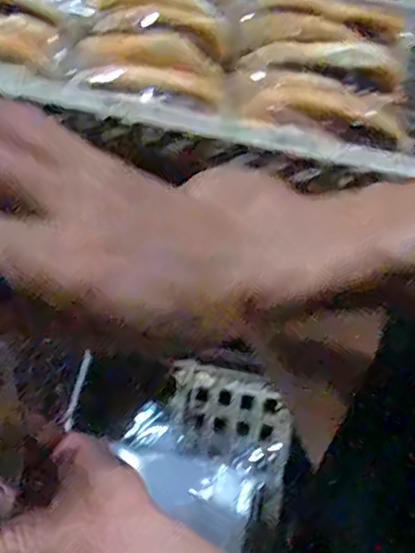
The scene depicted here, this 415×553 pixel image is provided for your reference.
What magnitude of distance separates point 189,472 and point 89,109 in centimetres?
28.8

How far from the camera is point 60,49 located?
0.560 metres

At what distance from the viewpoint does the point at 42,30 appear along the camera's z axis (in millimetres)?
570

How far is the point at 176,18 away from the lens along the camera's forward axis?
1.842ft

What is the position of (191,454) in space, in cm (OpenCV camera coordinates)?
(-1.4, 14.9, 48.0)

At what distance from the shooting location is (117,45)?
55.5cm

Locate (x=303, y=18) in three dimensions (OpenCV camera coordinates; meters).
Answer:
(0.082, -0.217, 0.545)

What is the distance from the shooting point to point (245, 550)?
0.451m

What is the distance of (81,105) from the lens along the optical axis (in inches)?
17.19

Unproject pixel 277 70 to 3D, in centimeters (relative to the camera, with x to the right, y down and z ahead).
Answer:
(5.9, -17.2, 53.8)

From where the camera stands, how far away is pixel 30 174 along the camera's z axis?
0.205 metres

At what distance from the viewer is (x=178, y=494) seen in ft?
1.528

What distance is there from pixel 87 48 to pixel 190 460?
1.227 feet

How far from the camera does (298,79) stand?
0.530m
